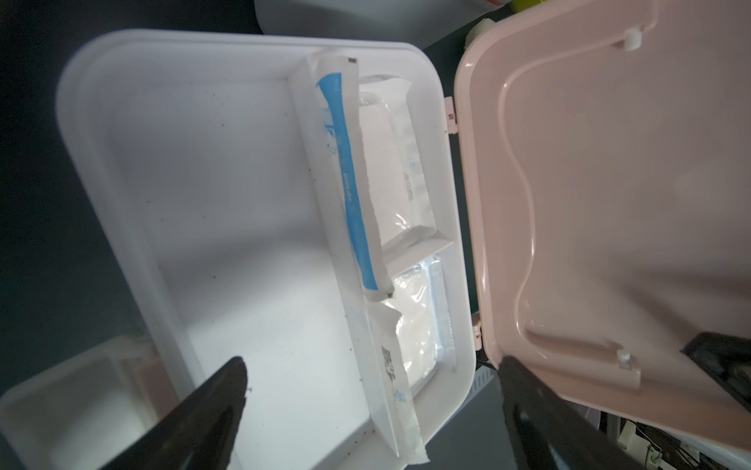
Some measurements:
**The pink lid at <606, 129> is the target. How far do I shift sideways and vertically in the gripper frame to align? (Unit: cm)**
Right by 14.0 centimeters, up by 6.7 centimeters.

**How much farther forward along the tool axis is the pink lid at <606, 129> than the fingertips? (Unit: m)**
About 0.102 meters.

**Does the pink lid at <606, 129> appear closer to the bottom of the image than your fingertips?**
No.

